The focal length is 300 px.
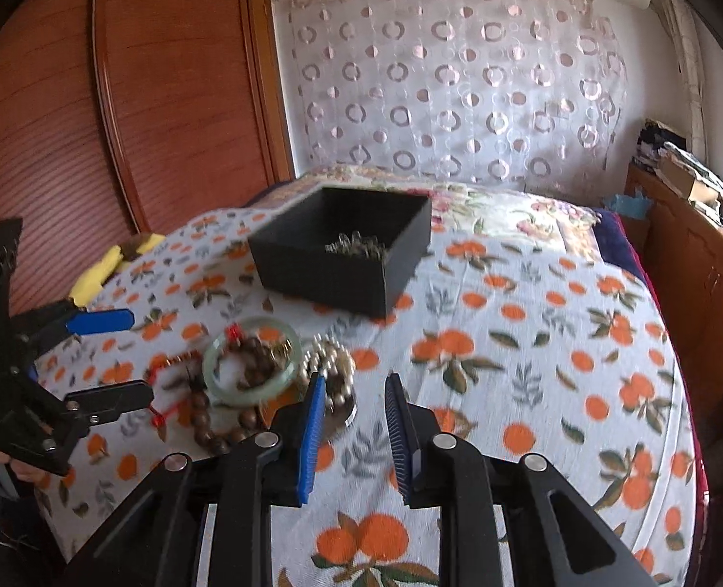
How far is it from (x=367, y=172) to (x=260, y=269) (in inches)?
49.52

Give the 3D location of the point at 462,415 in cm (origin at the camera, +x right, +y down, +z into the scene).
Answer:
(6.1, 7.2, 16.2)

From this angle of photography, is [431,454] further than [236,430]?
No

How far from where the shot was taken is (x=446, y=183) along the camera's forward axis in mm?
1235

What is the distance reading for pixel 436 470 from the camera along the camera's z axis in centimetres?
6.9

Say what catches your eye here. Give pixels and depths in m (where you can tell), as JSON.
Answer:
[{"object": "black open box", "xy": [341, 254], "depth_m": 0.206}, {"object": "dark wooden bead string", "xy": [200, 419]}, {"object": "pale green jade bangle", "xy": [250, 357]}, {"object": "wooden wardrobe", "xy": [111, 101]}]

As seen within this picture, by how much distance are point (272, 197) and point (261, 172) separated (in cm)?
24.4

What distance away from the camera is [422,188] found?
1.200 m

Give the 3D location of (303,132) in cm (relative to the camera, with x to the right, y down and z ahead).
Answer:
(-44.4, -127.1, 208.9)

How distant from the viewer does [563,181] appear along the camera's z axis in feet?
5.133

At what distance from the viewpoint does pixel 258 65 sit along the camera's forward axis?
1.007 m

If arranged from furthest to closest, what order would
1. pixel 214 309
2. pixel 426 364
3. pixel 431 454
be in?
1. pixel 214 309
2. pixel 426 364
3. pixel 431 454

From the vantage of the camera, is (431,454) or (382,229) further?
(382,229)

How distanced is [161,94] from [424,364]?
111.1 centimetres

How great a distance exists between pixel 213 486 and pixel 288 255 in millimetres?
190

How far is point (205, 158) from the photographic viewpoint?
94.6 centimetres

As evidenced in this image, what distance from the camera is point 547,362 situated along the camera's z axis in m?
0.183

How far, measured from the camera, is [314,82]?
1.800 m
